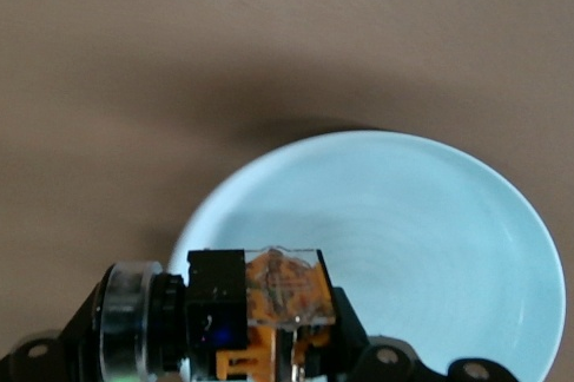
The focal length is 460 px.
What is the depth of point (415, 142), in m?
0.20
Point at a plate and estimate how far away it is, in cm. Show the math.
Location: (442, 255)
Edges: (227, 180), (565, 302)
Apparent span = √((565 - 227)² + (302 - 180)²) = 359 px
Real span ≈ 16.5 cm
Distance = focal length × real span / apparent span = 460 × 16.5 / 359 = 21.1 cm
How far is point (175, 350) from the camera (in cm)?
12.5
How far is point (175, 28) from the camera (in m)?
0.21
